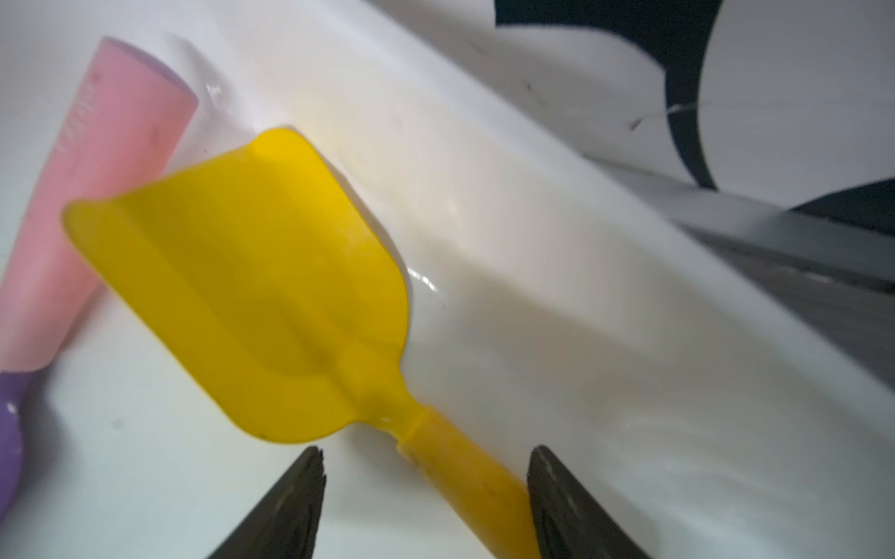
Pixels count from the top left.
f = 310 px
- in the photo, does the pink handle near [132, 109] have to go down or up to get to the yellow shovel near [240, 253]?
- down
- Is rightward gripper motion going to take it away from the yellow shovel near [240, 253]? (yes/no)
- yes
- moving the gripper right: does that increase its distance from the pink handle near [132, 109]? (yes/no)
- yes
